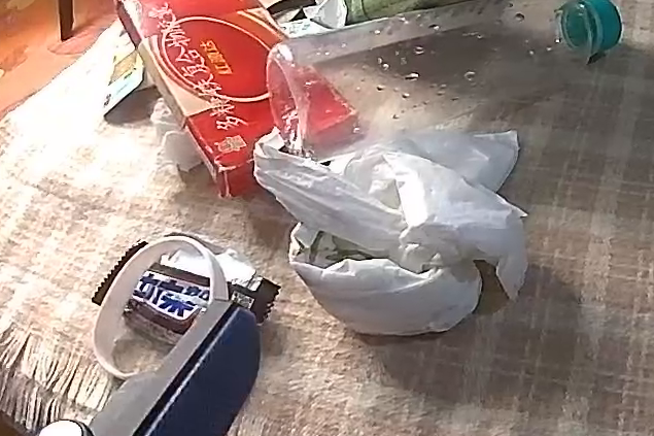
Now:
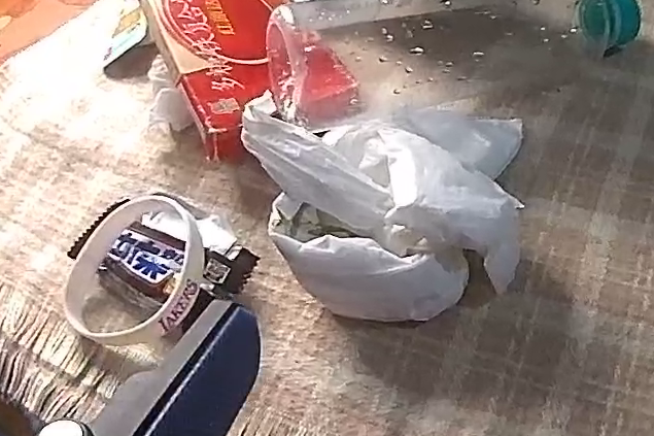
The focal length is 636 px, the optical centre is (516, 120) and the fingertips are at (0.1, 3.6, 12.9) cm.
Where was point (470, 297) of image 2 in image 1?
[484, 305]
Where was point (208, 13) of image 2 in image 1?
[205, 55]
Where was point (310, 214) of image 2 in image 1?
[326, 241]
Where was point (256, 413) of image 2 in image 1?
[292, 433]
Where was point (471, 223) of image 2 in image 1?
[480, 235]
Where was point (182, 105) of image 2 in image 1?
[189, 146]
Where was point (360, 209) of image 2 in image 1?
[374, 232]
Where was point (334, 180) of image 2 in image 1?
[346, 207]
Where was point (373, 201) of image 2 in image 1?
[386, 223]
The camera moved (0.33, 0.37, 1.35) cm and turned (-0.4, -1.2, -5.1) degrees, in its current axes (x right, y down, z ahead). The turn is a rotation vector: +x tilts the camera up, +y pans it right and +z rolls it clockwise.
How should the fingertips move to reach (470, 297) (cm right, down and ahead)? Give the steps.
Match in image 1: (484, 305)
Lens distortion: small
With the camera's turn undone = (484, 305) rotated by (0.4, 1.2, 5.1) degrees = (481, 297)
Shift in x = 481 - 470 = 11 px
Pixels from centre = 481 - 516 = -35 px
Depth = (focal length · move right - pixels from centre · move ahead) / shift = (636 · 0.33 - (-35) · 1.35) / 11 = (209.88 - (-47.25)) / 11 = 257.13 / 11 = 23.4 cm
Right of the camera ≈ -1.8 cm
Down from the camera ≈ 6.7 cm
From the fingertips = (right, down, depth) - fingertips = (-1.8, 6.7, 23.4) - (0.1, 3.6, 12.9) = (-1.9, 3.1, 10.5) cm
Is that point where the fingertips would close? no
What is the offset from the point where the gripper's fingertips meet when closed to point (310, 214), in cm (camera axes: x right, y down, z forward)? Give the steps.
Match in image 1: (326, 241)
Lens distortion: small
With the camera's turn undone = (326, 241) rotated by (0.4, 1.2, 5.1) degrees = (331, 219)
Shift in x = 331 - 310 = 21 px
Pixels from centre = 331 - 516 = -185 px
Depth = (focal length · move right - pixels from centre · move ahead) / shift = (636 · 0.33 - (-185) · 1.35) / 21 = (209.88 - (-249.75)) / 21 = 459.63 / 21 = 21.9 cm
Right of the camera ≈ -7.4 cm
Down from the camera ≈ 3.4 cm
From the fingertips = (right, down, depth) - fingertips = (-7.4, 3.4, 21.9) - (0.1, 3.6, 12.9) = (-7.5, -0.2, 9.0) cm
Is that point where the fingertips would close? no
